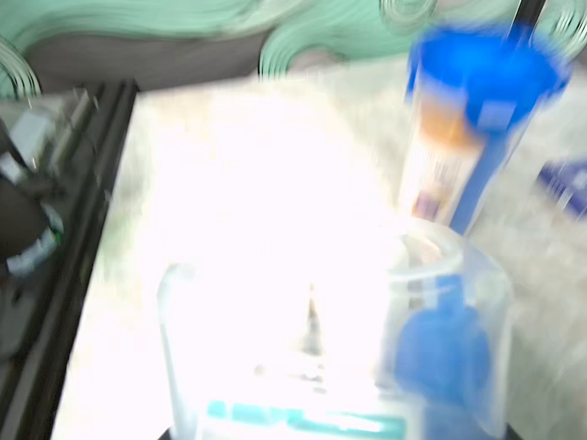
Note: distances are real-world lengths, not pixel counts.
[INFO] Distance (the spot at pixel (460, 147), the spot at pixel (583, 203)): 19.7 cm.
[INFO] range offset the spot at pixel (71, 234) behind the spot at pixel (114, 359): 7.2 cm.
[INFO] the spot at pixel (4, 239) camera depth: 26.4 cm.
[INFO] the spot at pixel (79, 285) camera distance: 27.2 cm.
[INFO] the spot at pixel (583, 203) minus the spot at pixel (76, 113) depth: -20.5 cm.
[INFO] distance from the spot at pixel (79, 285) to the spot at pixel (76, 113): 28.6 cm.
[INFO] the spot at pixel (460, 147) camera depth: 17.0 cm.
